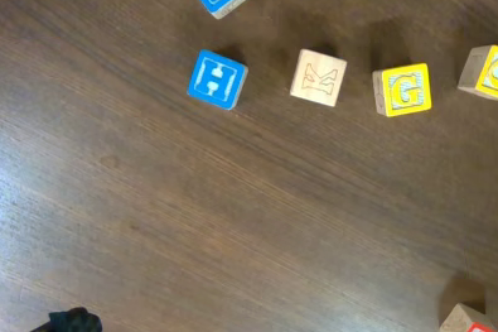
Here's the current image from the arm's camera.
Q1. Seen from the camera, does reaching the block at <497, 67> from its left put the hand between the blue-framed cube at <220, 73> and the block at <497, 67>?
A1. yes

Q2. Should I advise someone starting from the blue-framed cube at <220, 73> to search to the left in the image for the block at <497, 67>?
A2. no

